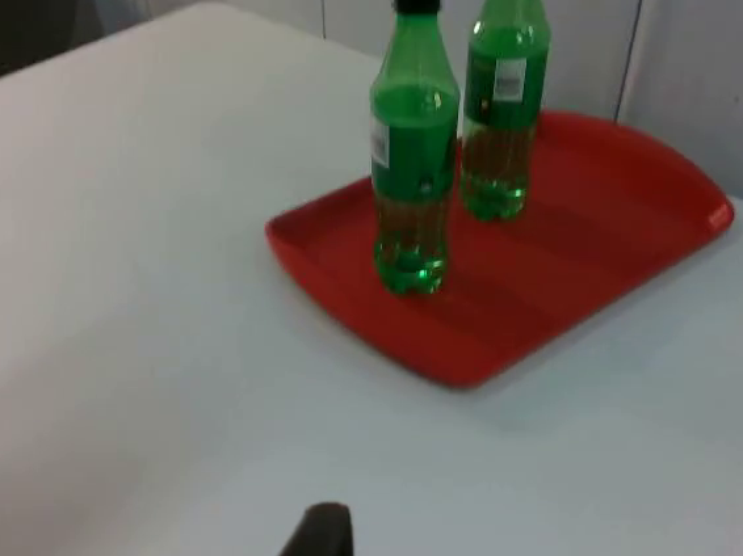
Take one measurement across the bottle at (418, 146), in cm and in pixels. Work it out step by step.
True span ≈ 5.9 cm
Endpoints: (372, 146), (456, 146)
Apparent span = 456 - 372 = 84 px
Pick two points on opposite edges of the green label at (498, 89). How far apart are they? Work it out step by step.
True span ≈ 6.0 cm
Endpoints: (466, 89), (542, 89)
Apparent span = 542 - 466 = 76 px
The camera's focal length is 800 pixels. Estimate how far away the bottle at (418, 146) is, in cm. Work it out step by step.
Depth = focal length * true span / apparent span = 800 * 5.9 / 84 = 56.2 cm
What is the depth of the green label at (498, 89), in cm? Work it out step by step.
Depth = focal length * true span / apparent span = 800 * 6.0 / 76 = 63.2 cm
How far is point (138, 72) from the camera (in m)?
0.945
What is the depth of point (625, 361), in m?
0.592
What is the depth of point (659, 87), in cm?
77.0
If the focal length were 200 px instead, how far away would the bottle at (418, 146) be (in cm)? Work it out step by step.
Depth = focal length * true span / apparent span = 200 * 5.9 / 84 = 14.0 cm
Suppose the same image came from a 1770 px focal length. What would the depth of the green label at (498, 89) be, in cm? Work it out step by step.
Depth = focal length * true span / apparent span = 1770 * 6.0 / 76 = 139.7 cm
